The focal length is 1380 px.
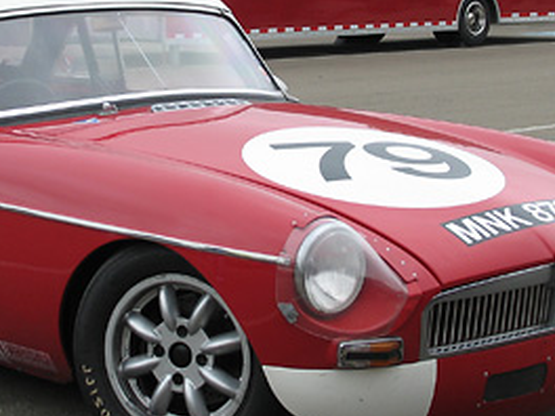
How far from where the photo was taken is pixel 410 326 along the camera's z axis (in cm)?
362

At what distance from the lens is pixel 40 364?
4.32 meters

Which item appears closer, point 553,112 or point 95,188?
point 95,188

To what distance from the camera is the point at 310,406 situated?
368 centimetres

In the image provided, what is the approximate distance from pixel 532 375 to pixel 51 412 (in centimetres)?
156

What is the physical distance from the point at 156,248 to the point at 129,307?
0.21m

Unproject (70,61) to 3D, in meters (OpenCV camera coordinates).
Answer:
(-0.74, -0.52, 4.90)

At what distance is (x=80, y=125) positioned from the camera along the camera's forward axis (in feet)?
15.2

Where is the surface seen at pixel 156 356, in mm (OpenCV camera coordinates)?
(-344, 419, 3951)

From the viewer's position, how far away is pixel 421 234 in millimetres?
3780

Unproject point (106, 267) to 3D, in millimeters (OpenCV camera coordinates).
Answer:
(-496, 174, 4010)

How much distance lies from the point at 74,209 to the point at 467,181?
3.88 feet

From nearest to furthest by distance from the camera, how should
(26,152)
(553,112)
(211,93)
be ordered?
(26,152) < (211,93) < (553,112)

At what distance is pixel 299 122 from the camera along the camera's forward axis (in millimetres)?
4735

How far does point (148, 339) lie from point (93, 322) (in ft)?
0.61

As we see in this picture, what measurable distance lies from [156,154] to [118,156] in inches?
4.6

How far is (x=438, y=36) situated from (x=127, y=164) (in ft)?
70.6

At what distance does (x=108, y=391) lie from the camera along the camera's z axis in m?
4.03

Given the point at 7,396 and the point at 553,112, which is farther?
the point at 553,112

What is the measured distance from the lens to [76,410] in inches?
178

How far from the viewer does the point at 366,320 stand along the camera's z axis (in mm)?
3611

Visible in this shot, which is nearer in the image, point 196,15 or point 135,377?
point 135,377

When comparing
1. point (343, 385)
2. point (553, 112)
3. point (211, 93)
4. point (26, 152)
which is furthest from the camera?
point (553, 112)
